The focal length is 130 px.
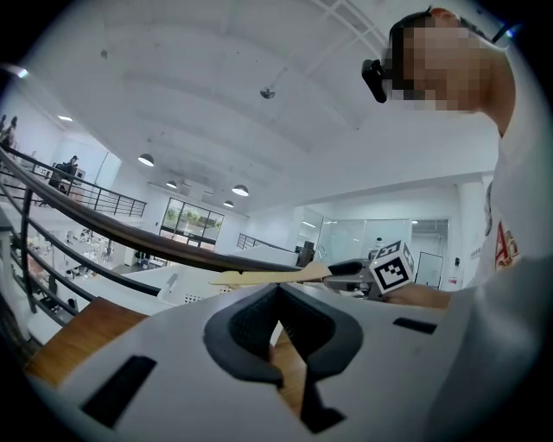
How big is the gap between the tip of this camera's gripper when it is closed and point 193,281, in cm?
49.1

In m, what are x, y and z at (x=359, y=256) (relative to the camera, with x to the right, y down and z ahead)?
(2.324, 1.006, 3.224)

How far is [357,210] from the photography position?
11.942ft

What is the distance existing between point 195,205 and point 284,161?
4.878 meters

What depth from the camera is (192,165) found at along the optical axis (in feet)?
15.860

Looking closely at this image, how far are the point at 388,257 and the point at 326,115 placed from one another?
3.003m

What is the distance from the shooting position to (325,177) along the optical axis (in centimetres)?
254.0

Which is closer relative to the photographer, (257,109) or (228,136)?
(257,109)

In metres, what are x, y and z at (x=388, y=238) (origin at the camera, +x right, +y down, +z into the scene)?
(2.824, 0.452, 2.702)

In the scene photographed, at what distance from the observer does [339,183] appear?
85.80 inches

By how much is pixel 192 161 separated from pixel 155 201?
3183 millimetres

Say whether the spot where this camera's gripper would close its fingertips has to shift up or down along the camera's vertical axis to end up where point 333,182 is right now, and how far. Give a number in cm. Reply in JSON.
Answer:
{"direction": "up", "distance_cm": 78.0}

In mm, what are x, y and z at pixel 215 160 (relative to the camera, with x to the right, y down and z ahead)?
(-2307, -2315, 4468)

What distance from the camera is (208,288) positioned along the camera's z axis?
0.458 meters

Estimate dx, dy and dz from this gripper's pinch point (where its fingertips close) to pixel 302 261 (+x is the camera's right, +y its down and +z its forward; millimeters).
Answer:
(517, 748, 2394)

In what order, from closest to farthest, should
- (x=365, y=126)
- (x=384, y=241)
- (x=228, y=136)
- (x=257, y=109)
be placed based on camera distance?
(x=365, y=126) → (x=257, y=109) → (x=384, y=241) → (x=228, y=136)

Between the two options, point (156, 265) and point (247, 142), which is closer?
point (247, 142)

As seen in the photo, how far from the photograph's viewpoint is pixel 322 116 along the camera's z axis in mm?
2159

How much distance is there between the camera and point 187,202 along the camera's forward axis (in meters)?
5.807

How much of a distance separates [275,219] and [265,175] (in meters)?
1.800

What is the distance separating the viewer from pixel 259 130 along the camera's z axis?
9.675ft

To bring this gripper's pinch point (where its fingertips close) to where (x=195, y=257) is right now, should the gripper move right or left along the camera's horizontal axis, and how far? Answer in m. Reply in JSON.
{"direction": "left", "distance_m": 0.326}

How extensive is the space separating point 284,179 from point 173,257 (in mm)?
4095

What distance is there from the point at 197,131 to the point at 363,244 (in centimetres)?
585.6

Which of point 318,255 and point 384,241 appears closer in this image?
point 384,241

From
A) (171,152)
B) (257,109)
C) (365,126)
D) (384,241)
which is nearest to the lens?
(365,126)

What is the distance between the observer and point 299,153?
3.433 m
